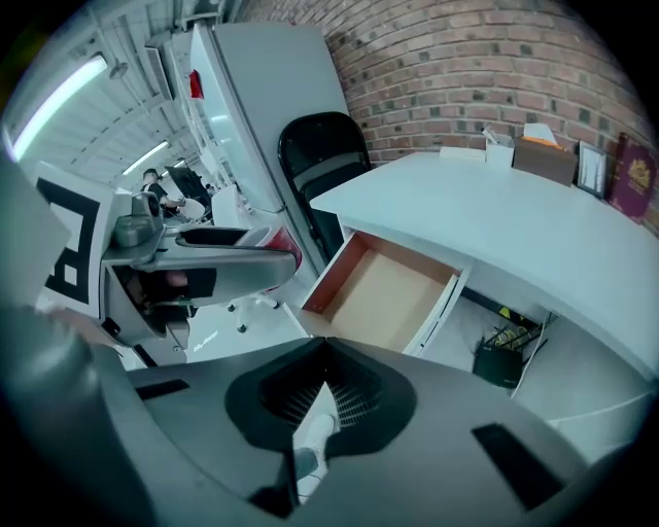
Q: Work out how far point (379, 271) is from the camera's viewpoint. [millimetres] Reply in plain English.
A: Point (379, 271) is at a depth of 445 mm.
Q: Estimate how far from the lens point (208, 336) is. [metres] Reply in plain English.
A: In camera coordinates, point (208, 336) has a depth of 1.215 m.
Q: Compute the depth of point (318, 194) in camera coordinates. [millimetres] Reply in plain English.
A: Point (318, 194) appears at a camera distance of 604 mm.
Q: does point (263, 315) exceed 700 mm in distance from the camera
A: Yes
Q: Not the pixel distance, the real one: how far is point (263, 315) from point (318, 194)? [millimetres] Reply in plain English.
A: Going straight from point (263, 315) to point (318, 194) covers 1073 mm.
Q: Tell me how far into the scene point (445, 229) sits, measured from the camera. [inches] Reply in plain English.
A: Point (445, 229) is at a depth of 6.9 in.
